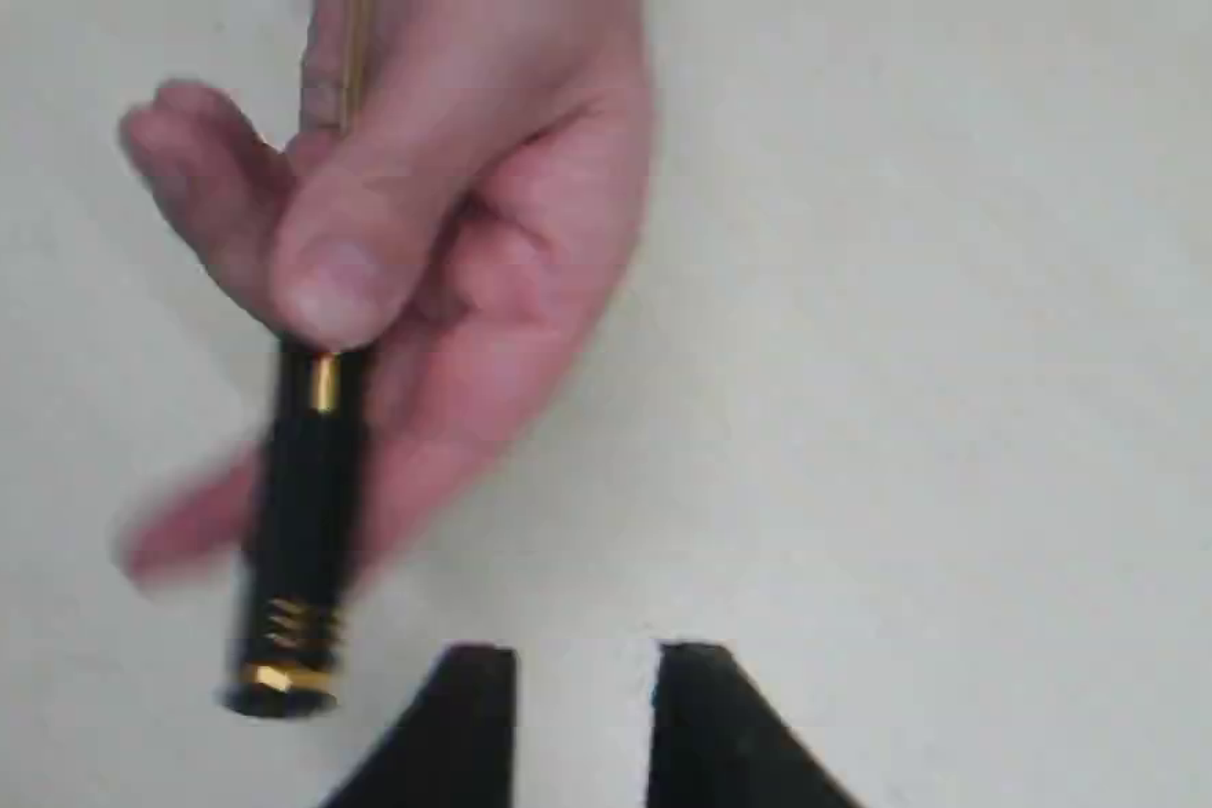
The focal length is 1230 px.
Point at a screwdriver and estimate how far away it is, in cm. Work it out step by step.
Location: (299, 523)
Endpoints: (254, 524), (353, 537)
Size in the image = √((353 - 254)² + (537 - 524)²) = 100 px
Real size ≈ 1.5 cm
Depth = focal length · real size / size in the image = 1230 · 1.5 / 100 = 18.4 cm
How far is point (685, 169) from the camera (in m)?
0.36
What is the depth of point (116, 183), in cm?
37.7
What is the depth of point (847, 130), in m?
0.36
